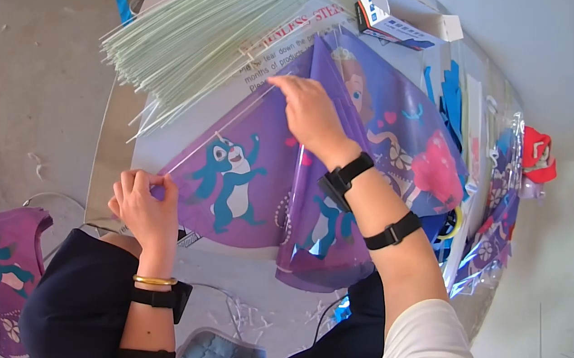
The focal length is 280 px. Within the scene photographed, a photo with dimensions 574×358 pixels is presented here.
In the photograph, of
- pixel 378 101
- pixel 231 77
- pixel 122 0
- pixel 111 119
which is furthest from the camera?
pixel 122 0

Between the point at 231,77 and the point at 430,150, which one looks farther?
the point at 430,150

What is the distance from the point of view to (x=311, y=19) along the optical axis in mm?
489

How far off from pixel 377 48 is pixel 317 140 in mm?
336

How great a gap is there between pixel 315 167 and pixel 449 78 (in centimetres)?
54.6

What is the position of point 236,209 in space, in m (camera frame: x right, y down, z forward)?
(-0.084, 0.051, 0.462)

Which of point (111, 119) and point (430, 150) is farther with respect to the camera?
point (430, 150)

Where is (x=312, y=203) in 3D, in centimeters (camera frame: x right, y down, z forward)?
(4.6, 4.3, 49.6)

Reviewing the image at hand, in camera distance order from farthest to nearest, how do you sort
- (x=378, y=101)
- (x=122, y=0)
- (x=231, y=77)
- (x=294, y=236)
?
(x=122, y=0), (x=378, y=101), (x=294, y=236), (x=231, y=77)

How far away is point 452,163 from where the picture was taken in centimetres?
56.5

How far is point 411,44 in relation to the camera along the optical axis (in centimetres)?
57.0

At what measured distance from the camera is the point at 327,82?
1.575ft

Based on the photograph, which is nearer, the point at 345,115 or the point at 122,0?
the point at 345,115

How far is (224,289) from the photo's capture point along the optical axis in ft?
3.125

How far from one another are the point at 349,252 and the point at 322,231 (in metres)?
0.088

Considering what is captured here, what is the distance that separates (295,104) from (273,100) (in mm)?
96

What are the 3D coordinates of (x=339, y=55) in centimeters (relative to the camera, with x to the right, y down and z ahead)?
(10.8, -23.5, 49.8)

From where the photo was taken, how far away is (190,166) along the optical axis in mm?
423

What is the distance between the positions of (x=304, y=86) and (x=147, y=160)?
26.9cm

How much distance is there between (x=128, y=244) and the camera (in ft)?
1.350

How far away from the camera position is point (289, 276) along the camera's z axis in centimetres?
50.6

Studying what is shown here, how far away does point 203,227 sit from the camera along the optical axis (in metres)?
0.441

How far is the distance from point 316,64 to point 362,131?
0.154 meters
